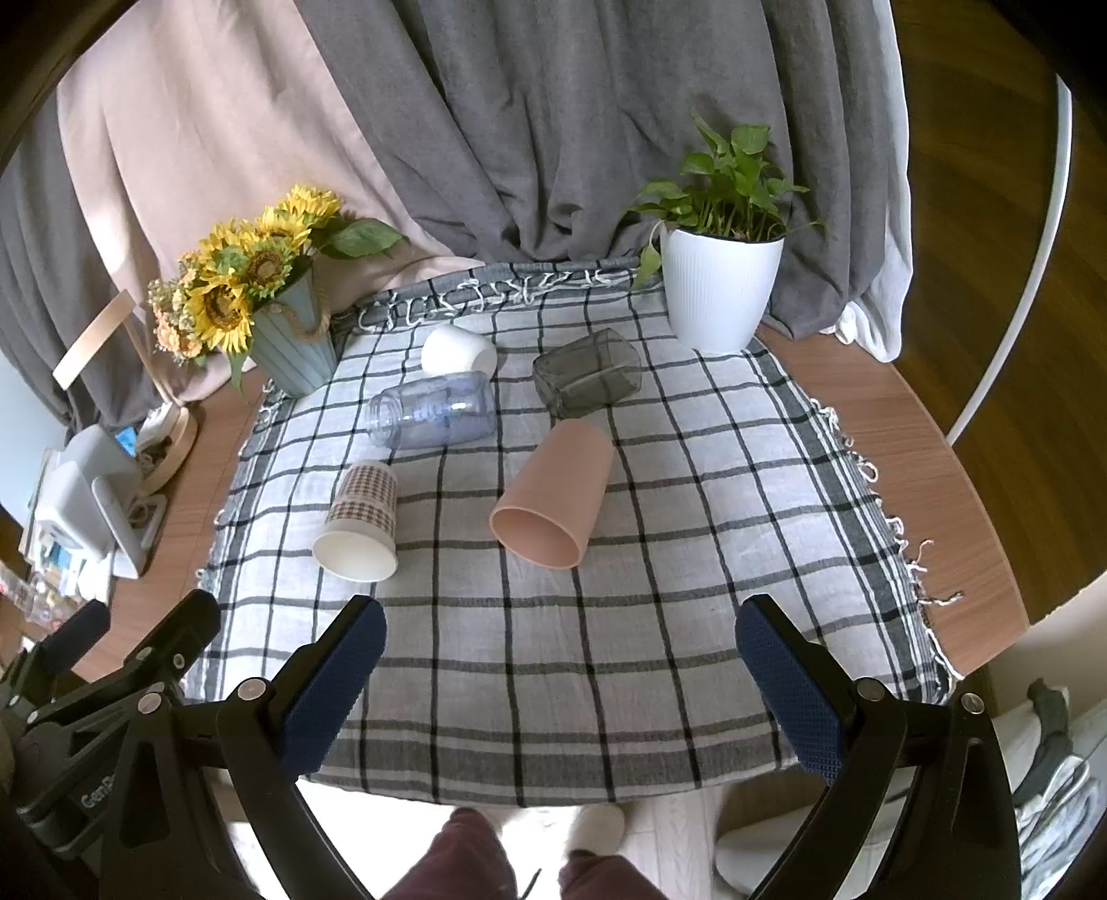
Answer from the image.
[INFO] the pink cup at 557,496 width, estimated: 7 centimeters
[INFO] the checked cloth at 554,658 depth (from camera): 29 centimeters
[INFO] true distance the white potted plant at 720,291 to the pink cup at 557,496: 28 centimeters
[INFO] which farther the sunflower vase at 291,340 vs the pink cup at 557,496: the sunflower vase
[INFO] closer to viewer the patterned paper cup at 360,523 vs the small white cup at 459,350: the patterned paper cup
